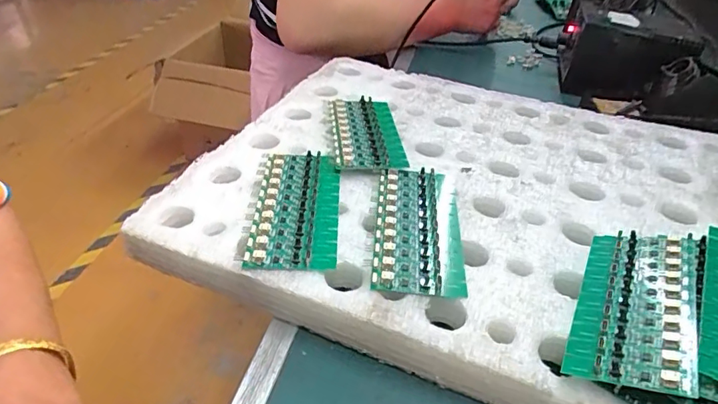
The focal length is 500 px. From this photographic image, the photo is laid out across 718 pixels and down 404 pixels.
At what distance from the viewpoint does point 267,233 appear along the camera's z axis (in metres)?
0.355

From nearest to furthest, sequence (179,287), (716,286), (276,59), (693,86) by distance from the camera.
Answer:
(716,286), (693,86), (276,59), (179,287)

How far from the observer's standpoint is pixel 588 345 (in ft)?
0.934

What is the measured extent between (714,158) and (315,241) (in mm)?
381

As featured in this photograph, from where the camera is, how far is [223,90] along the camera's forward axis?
1572 millimetres

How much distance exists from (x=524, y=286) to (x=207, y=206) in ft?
0.783

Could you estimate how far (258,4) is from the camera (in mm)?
916

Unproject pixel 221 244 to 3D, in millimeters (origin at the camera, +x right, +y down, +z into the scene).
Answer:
(-97, 30, 354)

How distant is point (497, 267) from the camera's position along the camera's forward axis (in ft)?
1.141

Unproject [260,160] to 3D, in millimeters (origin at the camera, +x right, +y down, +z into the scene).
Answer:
(-85, -36, 432)

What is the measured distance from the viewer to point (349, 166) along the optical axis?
0.425 meters

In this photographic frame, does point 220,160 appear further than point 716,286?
Yes

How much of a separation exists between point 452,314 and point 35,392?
0.226m

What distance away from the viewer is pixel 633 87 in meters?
0.596

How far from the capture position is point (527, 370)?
0.924ft

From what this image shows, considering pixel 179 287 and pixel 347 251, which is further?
pixel 179 287

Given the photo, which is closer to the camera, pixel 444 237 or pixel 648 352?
pixel 648 352

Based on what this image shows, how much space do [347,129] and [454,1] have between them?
1.508ft

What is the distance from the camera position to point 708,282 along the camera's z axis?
30.8 cm

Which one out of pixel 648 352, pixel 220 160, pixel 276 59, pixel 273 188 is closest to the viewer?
pixel 648 352

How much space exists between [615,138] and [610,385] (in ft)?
0.996

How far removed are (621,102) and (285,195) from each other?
0.429 meters

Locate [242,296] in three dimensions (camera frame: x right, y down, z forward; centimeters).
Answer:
(-8.0, 6.5, 34.7)
